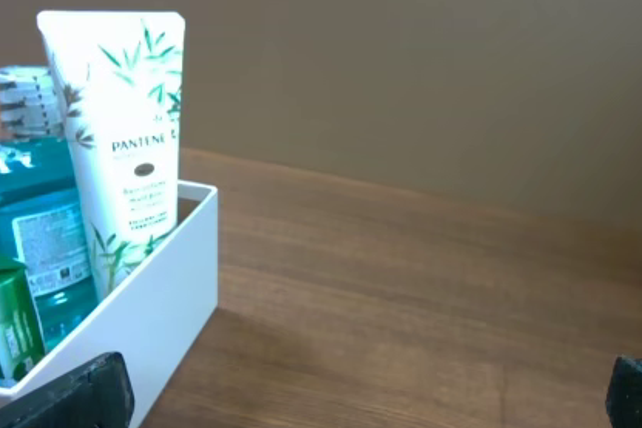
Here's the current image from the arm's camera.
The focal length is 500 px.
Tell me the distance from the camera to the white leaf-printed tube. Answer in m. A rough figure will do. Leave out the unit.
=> 0.26
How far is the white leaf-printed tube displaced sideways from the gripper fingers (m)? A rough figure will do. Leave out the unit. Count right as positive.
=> -0.14
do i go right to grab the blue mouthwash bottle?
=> No
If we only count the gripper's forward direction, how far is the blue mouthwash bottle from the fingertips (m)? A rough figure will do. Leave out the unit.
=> 0.18
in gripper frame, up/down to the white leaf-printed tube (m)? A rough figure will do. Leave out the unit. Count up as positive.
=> 0.03
